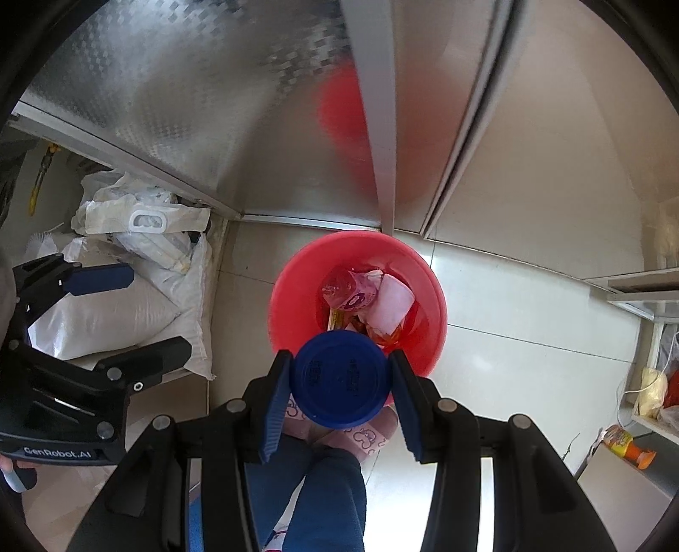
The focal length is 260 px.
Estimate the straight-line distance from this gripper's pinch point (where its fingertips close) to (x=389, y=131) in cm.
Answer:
14.1

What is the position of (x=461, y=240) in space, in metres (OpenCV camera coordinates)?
(0.203, -0.083, 0.401)

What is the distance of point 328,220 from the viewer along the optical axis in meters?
0.459

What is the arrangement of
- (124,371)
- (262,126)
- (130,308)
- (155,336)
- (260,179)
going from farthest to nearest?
(155,336), (130,308), (260,179), (262,126), (124,371)

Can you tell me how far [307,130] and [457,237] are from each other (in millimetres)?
305

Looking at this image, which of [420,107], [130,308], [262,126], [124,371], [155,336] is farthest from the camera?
[155,336]

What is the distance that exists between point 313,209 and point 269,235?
193 millimetres

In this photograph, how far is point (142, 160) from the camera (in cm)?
22.8

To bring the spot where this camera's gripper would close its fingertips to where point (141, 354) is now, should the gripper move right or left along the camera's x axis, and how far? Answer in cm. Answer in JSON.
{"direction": "left", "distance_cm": 8.5}

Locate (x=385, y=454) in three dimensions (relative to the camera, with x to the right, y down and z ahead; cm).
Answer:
(9.9, 37.0, 49.5)

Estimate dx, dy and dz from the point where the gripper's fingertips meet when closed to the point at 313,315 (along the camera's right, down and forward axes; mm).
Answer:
(-48, 7, 304)

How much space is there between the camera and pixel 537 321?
1.465 feet

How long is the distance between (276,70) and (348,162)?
0.126 m

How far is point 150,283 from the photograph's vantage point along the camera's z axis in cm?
41.6

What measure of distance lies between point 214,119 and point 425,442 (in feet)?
0.812

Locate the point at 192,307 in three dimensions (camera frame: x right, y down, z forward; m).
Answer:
(-0.282, 0.033, 0.436)

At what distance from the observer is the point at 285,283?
30.7cm

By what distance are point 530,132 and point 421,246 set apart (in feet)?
1.285

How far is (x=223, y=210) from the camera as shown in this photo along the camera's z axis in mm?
437

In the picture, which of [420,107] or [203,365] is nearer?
[420,107]

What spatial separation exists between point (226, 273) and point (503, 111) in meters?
0.610

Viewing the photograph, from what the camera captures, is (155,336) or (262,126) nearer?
(262,126)

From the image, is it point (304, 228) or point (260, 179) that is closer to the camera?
point (260, 179)

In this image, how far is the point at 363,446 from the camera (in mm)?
462

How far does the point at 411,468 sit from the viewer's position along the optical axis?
48.3cm

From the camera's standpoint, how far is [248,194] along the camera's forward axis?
0.363 metres

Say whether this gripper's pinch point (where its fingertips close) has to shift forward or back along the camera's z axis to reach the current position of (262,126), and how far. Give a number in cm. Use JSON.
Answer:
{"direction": "forward", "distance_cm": 4.8}
